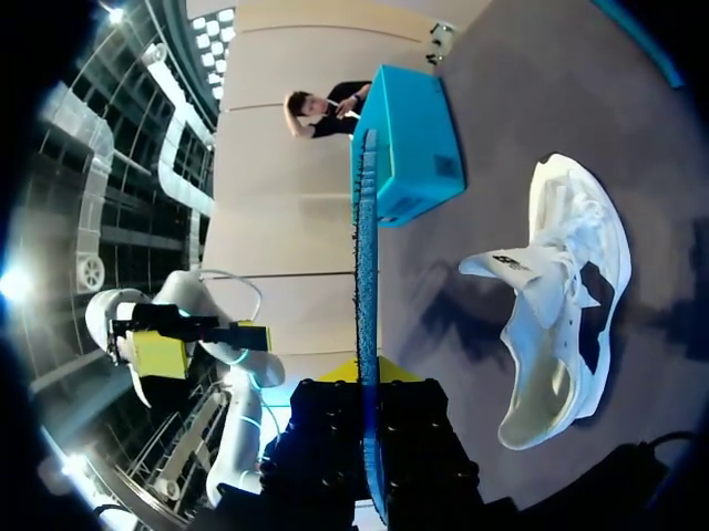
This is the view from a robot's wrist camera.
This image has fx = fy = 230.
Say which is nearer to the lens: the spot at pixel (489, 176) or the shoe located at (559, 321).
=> The shoe located at (559, 321).
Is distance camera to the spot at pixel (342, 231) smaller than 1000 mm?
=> No.
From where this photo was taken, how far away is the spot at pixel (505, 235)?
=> 30 cm.
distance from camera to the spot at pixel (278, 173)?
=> 162 cm.
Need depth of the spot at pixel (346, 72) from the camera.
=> 143 cm.
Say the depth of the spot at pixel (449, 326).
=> 46 cm.
